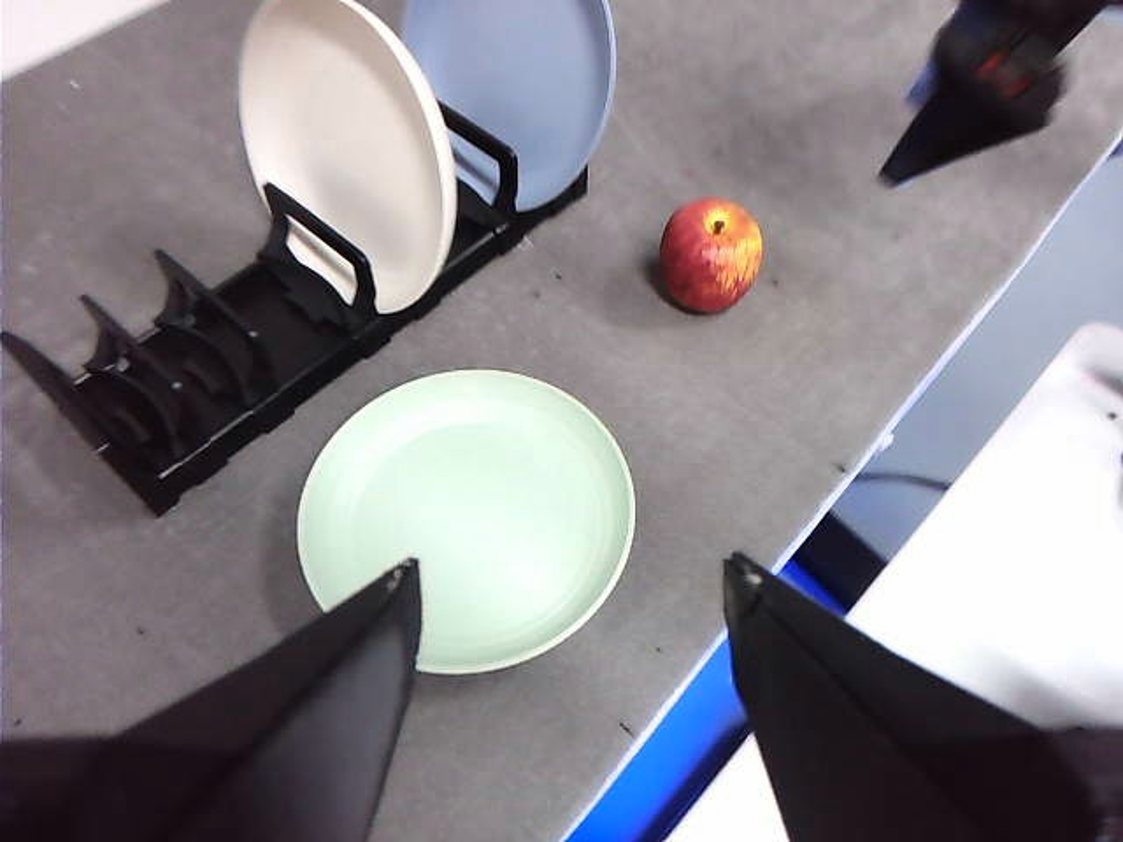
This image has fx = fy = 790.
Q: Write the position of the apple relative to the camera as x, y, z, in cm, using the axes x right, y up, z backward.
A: [9.4, 11.8, -54.5]
